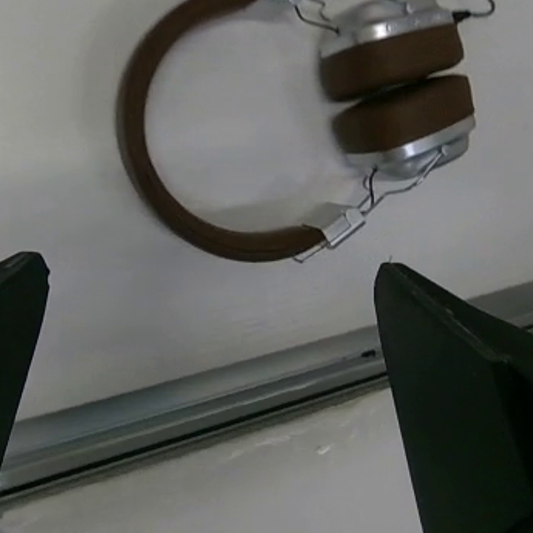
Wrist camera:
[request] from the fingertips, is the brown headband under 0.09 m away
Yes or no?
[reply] no
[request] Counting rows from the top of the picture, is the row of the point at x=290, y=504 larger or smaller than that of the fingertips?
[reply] larger
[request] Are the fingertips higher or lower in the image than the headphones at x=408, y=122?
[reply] lower
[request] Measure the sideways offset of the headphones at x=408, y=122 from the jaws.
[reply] right: 0.10 m
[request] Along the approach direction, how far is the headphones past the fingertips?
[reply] approximately 0.16 m
